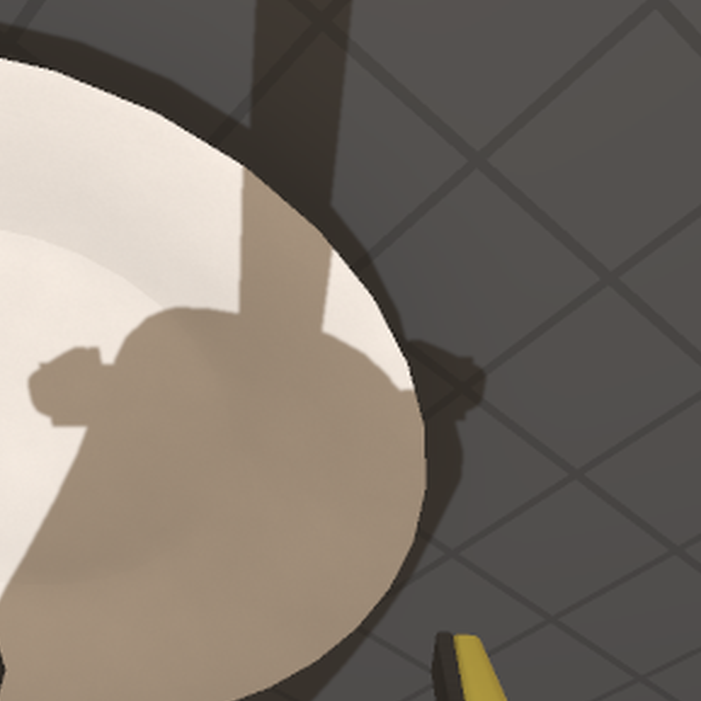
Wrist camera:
(1) Give the straight-line distance between the spot at pixel column 651, row 18 and the tool tip.
(A) 5 inches
(B) 10 inches
(C) 22 inches
(D) 2 inches
Solution: A
